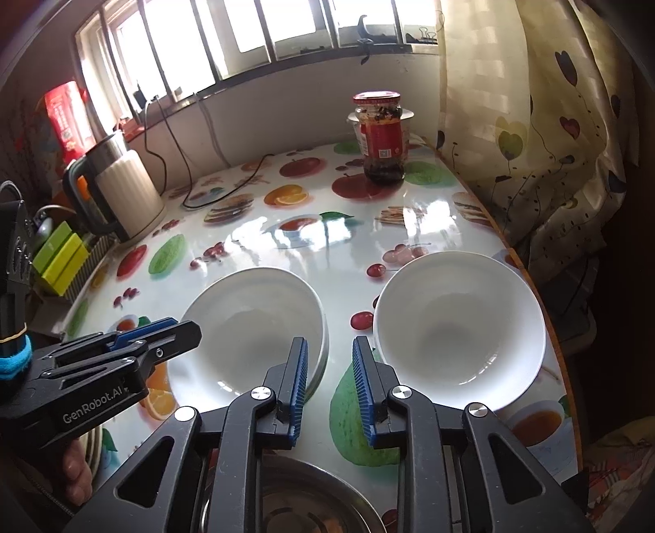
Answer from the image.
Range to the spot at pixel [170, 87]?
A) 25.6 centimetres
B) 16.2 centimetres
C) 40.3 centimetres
C
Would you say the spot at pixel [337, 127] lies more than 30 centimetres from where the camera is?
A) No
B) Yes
B
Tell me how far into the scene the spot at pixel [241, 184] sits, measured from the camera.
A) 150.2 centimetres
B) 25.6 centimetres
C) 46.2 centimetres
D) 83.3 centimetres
C
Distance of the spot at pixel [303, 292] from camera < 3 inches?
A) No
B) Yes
A
